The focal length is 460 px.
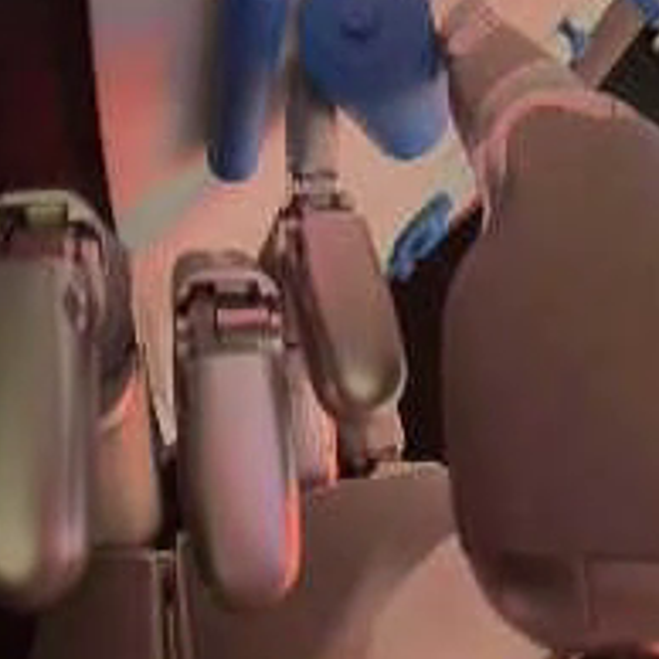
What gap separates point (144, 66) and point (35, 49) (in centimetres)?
2.3

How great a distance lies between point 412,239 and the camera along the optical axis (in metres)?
0.36

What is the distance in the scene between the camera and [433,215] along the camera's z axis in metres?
0.35

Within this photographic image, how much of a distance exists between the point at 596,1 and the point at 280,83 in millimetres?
260

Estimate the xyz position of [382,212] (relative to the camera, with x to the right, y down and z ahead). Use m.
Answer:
(0.031, -0.056, 0.269)

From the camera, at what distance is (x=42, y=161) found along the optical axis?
0.09 metres

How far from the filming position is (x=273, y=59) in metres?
0.08

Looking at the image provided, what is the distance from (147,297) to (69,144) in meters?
0.07

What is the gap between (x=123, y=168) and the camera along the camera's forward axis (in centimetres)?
10.3

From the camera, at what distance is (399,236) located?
35.3cm

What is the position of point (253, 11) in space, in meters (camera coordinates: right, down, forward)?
(-0.015, -0.045, 0.073)

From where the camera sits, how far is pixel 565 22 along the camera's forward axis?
0.21 m

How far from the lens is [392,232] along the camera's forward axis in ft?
1.07

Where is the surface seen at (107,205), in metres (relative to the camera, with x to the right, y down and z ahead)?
(-0.058, -0.023, 0.111)

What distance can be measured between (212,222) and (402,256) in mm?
243

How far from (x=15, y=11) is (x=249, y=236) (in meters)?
0.12

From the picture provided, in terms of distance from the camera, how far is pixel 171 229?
0.14m
